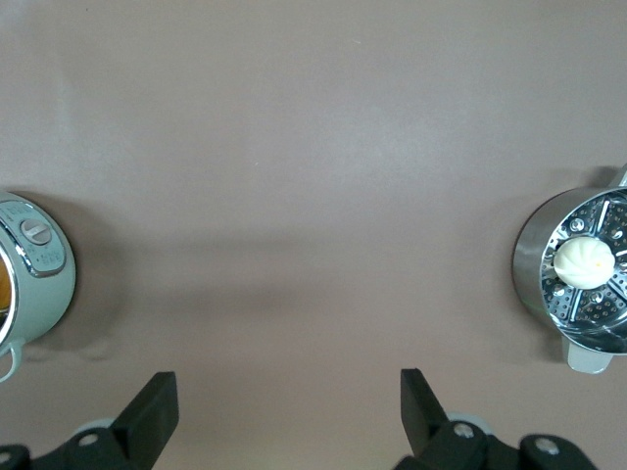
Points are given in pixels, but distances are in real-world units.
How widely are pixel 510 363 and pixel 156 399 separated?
636 millimetres

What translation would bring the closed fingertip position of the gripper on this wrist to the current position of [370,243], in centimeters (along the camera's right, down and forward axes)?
(9.7, -4.9, 43.2)

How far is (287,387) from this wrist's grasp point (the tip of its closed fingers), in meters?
0.510

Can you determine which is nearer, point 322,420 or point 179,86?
point 179,86

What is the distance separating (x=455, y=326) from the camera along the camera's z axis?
0.612 m

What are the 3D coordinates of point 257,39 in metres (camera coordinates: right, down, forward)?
(-0.087, -0.291, 0.557)

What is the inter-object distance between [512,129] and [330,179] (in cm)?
28.3

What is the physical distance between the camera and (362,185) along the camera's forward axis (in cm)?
58.4

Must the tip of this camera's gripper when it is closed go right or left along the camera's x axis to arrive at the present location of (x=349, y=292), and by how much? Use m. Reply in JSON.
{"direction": "right", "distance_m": 0.064}

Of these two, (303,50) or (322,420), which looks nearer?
(303,50)

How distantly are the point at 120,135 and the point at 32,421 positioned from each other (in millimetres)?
520

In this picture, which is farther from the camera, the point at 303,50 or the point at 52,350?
the point at 52,350

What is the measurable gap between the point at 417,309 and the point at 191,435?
44.4cm

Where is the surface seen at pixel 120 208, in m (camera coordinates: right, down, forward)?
(-0.311, -0.045, 0.598)

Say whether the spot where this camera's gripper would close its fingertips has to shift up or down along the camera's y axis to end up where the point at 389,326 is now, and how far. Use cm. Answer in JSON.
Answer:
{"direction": "down", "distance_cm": 8.6}

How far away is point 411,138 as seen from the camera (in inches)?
22.50

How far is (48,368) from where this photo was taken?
2.100 feet

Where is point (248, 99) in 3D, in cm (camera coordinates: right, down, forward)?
(-10.2, -20.7, 57.0)

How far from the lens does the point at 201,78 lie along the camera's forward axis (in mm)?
568

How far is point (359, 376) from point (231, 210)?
1.126 feet

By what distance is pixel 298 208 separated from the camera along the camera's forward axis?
0.591 meters

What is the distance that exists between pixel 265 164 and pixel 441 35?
0.320m

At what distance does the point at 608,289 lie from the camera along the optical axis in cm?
58.2

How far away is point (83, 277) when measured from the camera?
0.616 m

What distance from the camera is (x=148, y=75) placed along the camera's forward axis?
0.569 m
